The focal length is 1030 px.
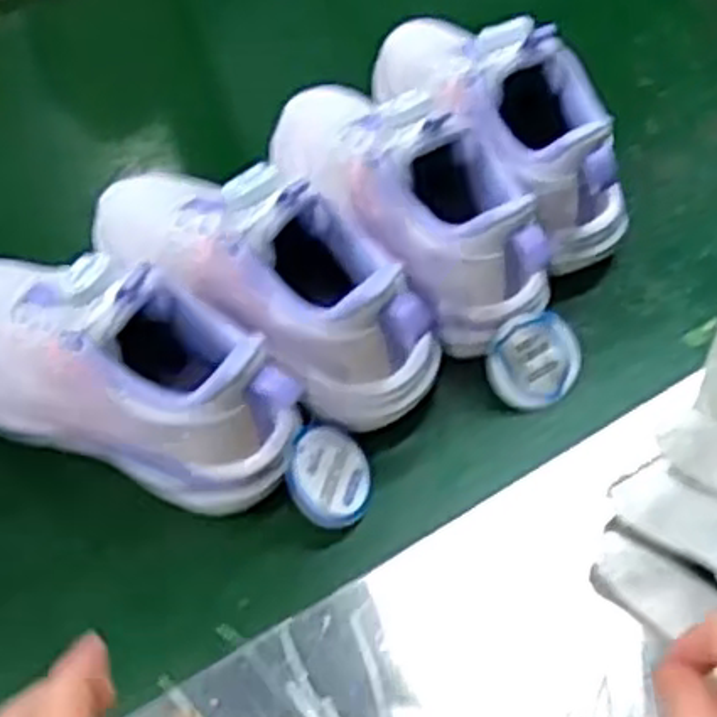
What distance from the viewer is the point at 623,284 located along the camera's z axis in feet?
1.945

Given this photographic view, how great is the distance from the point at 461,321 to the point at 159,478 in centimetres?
17.4

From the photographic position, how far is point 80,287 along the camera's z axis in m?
0.465

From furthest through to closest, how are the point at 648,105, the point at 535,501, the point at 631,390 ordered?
the point at 648,105, the point at 631,390, the point at 535,501

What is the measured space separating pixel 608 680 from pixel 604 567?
4.7 centimetres

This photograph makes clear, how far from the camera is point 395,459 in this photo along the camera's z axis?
528 millimetres

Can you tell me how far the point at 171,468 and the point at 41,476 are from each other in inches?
3.26

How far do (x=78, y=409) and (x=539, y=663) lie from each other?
246 mm

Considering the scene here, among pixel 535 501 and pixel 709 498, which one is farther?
pixel 535 501

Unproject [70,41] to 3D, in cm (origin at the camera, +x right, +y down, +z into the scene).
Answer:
(-20.5, -22.6, 73.0)

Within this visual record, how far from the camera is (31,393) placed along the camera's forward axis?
517 millimetres

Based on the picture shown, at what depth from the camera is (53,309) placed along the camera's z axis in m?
0.495

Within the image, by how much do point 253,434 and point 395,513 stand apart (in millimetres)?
85

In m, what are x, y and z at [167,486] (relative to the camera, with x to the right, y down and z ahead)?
(-0.094, 0.063, 0.506)

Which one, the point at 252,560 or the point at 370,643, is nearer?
the point at 370,643

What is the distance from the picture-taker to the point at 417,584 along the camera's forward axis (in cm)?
46.6

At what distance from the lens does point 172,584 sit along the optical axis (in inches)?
19.75

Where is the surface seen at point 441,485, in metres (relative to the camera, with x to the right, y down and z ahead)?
(0.041, 0.064, 0.521)

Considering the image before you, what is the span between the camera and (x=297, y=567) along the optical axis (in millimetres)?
497

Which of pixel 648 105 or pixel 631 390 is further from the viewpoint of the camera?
pixel 648 105

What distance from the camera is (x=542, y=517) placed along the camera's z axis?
0.482 meters

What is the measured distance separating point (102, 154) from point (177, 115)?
0.060 metres

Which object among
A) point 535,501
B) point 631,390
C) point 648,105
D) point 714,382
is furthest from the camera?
point 648,105
